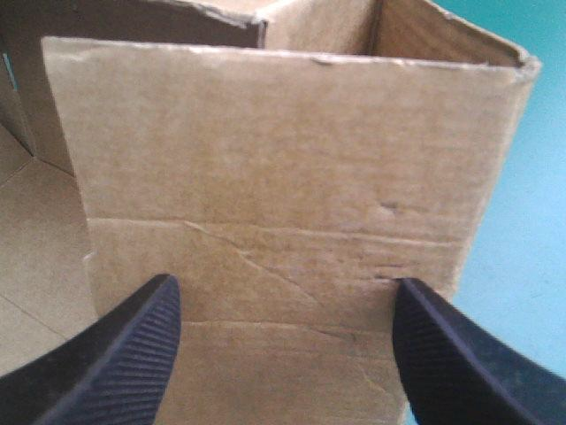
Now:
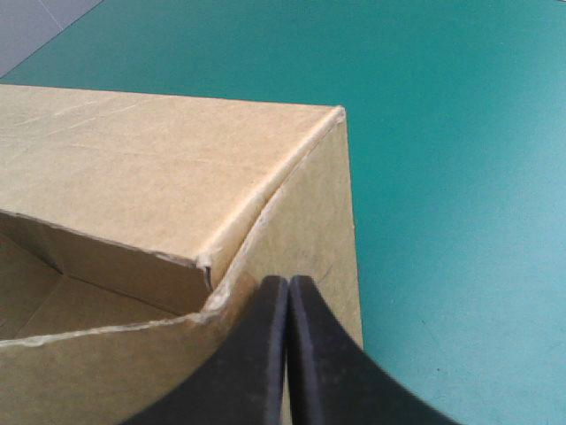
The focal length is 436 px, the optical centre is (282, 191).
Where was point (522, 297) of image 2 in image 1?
[511, 245]
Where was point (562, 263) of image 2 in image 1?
[557, 218]
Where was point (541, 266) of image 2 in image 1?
[536, 219]
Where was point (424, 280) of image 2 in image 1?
hidden
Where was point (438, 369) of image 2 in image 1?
hidden
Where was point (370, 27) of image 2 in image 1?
out of view
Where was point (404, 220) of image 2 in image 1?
hidden
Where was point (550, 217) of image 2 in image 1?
[552, 174]
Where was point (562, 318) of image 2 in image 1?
[548, 268]
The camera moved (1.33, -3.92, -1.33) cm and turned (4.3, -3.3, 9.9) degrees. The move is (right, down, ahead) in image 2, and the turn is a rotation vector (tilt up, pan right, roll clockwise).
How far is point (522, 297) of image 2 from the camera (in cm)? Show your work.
Match in image 1: (511, 245)
Lens distortion: small
Without the rotation = (511, 245) rotated by (-4.3, 3.3, -9.9) degrees = (555, 236)
Parallax in y = 236 - 297 = -61 px
Pixels from centre = 236 - 191 = 45 px
Depth = (focal length × move down - pixels from centre × move ahead) / parallax = (436 × (-3.92) - 45 × (-1.33)) / (-61) = (-1709.12 - (-59.85)) / (-61) = -1649.27 / (-61) = 27.0 cm
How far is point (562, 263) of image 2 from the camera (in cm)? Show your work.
Match in image 1: (557, 218)
Lens distortion: small
Without the rotation = (557, 218) rotated by (-4.3, 3.3, -9.9) degrees = (598, 200)
Parallax in y = 200 - 263 = -63 px
Pixels from centre = 200 - 191 = 9 px
Depth = (focal length × move down - pixels from centre × move ahead) / parallax = (436 × (-3.92) - 9 × (-1.33)) / (-63) = (-1709.12 - (-11.97)) / (-63) = -1697.15 / (-63) = 26.9 cm
